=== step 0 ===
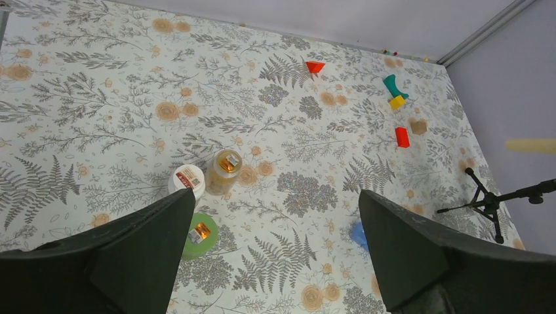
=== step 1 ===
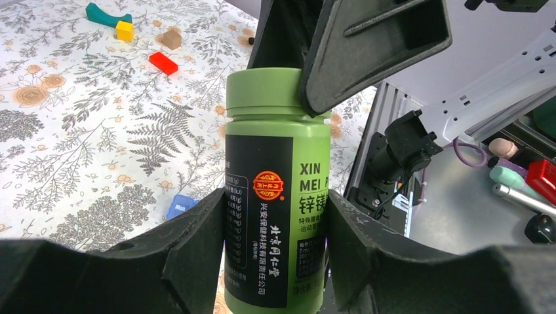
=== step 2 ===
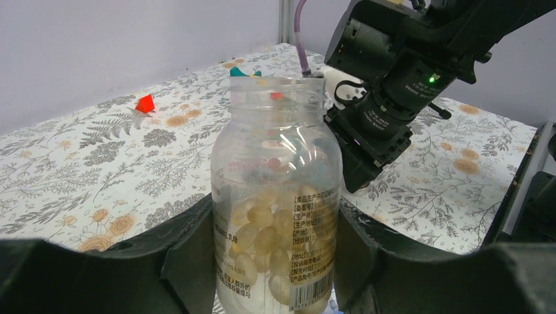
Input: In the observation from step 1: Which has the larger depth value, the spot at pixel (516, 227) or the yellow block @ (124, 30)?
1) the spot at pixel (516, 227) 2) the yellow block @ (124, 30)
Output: 1) the spot at pixel (516, 227)
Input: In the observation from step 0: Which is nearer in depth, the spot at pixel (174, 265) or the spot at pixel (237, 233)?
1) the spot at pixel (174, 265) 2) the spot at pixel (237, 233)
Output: 1) the spot at pixel (174, 265)
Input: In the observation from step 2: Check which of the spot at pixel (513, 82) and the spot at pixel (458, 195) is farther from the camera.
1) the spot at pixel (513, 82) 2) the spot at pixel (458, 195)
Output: 1) the spot at pixel (513, 82)
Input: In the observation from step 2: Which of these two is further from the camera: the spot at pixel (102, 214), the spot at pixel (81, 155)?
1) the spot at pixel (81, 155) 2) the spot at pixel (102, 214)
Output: 1) the spot at pixel (81, 155)
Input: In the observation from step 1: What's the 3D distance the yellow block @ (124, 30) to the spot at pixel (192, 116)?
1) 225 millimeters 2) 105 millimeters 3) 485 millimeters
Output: 1) 225 millimeters
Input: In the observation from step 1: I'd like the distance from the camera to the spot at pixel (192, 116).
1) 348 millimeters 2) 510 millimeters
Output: 2) 510 millimeters
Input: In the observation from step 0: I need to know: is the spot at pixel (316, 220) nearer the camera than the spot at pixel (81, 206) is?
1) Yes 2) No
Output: 2) No
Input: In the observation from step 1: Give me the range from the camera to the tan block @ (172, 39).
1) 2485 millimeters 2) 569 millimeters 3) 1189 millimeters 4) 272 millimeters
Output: 2) 569 millimeters
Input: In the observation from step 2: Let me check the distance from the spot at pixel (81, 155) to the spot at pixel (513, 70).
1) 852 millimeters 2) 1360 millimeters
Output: 1) 852 millimeters
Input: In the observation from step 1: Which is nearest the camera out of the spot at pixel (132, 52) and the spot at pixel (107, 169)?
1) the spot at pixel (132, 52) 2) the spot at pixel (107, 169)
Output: 2) the spot at pixel (107, 169)
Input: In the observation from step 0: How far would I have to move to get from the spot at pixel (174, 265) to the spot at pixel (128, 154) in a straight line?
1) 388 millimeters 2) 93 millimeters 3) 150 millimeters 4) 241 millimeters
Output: 1) 388 millimeters
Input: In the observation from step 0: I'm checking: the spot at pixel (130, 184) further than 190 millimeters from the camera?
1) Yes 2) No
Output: 1) Yes
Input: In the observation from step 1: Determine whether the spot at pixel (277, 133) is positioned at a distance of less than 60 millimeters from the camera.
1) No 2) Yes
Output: 1) No
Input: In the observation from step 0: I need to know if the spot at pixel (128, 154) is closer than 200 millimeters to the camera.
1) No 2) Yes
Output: 1) No
